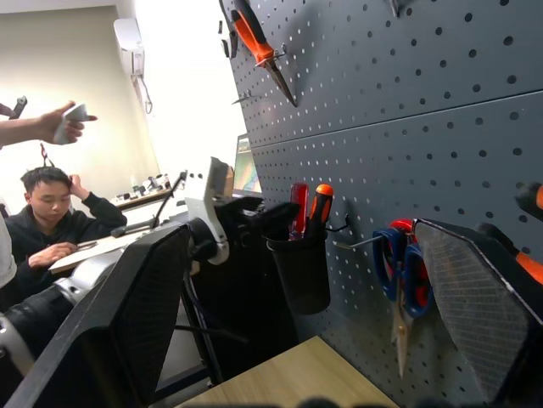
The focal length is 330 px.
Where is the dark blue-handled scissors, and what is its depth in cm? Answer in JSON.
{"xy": [402, 275], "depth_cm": 33.4}
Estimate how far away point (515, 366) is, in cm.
6.3
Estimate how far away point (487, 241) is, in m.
0.077
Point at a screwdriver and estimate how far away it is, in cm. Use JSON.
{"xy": [321, 206], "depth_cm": 42.8}
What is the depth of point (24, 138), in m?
0.822
